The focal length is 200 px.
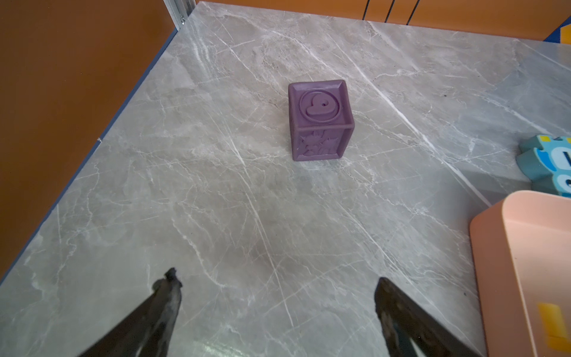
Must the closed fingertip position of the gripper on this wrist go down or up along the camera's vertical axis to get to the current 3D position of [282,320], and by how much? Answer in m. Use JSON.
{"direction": "down", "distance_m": 0.061}

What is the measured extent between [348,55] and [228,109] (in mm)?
190

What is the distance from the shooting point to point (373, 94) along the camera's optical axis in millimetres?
260

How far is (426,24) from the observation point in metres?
0.329

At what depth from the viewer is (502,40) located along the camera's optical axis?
29.1cm

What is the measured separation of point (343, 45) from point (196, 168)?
0.887 feet

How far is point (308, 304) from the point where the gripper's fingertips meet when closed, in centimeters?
9.3

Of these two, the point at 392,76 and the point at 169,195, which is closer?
the point at 169,195

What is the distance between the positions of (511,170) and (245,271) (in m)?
0.288

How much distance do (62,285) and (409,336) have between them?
0.273 metres

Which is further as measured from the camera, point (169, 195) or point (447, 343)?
point (169, 195)

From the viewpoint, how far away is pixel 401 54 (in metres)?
0.288

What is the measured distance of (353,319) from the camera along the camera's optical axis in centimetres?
16.3

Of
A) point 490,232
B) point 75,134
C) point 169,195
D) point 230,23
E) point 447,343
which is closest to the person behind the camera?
point 447,343

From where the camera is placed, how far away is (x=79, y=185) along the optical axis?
0.224 metres

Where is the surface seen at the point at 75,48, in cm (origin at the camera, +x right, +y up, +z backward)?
(-25.8, 15.1, -25.2)

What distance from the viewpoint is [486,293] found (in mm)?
159

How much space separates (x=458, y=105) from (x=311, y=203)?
0.727 feet

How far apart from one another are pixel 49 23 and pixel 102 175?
0.170 meters

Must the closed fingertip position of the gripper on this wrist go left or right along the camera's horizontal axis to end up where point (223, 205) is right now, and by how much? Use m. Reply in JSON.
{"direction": "left", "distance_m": 0.059}

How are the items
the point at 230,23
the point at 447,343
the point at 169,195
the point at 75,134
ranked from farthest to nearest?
the point at 230,23
the point at 75,134
the point at 169,195
the point at 447,343

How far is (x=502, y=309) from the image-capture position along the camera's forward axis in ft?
0.478

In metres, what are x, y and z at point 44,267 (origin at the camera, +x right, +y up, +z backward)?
(-0.224, -0.082, -0.190)

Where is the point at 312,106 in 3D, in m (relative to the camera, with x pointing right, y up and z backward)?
(0.031, 0.061, -0.189)

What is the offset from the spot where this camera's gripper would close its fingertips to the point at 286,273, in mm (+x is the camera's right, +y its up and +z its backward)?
(6, -31, -84)

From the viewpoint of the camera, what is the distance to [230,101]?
0.871ft

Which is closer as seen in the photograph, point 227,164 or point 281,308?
point 281,308
